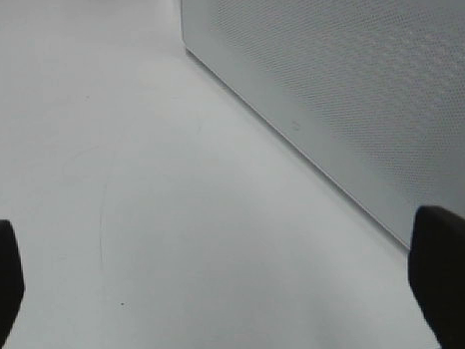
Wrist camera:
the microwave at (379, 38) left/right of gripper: Right
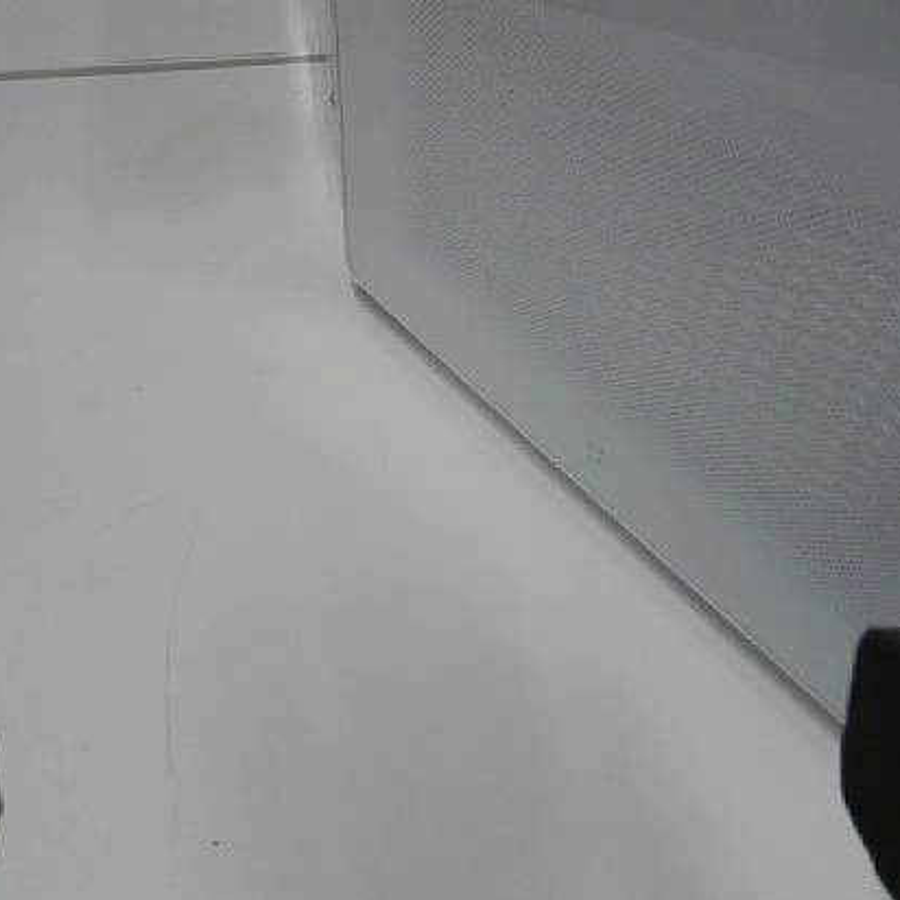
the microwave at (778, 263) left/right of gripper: Right
